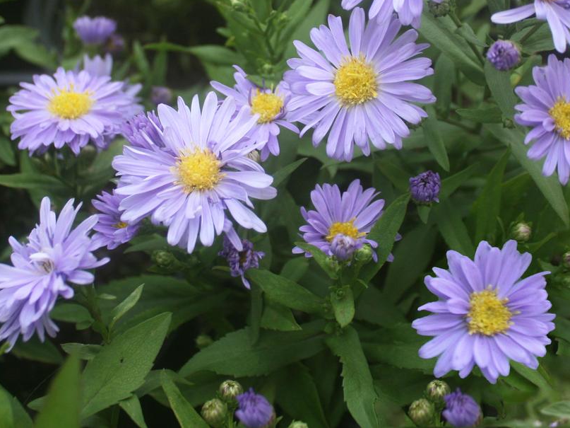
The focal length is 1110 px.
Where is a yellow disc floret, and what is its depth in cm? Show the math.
Pixel: (355, 82)
Endpoints: (352, 106), (359, 56)
Size in pixels = √((359 − 352)² + (106 − 56)²) = 50 px
Real size ≈ 1.2 cm
Distance from the camera = focal length × real size ÷ size in pixels = 1110 × 1.2 ÷ 50 = 26.6 cm
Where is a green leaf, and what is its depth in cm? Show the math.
Pixel: (256, 352)
Endpoints: (181, 368), (321, 338)
Size in pixels = √((321 − 181)² + (368 − 338)²) = 143 px
Real size ≈ 3.7 cm
Distance from the camera = focal length × real size ÷ size in pixels = 1110 × 3.7 ÷ 143 = 28.7 cm
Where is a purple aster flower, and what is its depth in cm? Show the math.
Pixel: (196, 174)
Endpoints: (131, 223), (255, 124)
Size in pixels = √((255 − 131)² + (223 − 124)²) = 159 px
Real size ≈ 3.7 cm
Distance from the camera = focal length × real size ÷ size in pixels = 1110 × 3.7 ÷ 159 = 25.8 cm
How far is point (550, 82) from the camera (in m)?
0.261
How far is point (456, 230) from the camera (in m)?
0.290
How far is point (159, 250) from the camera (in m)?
0.282
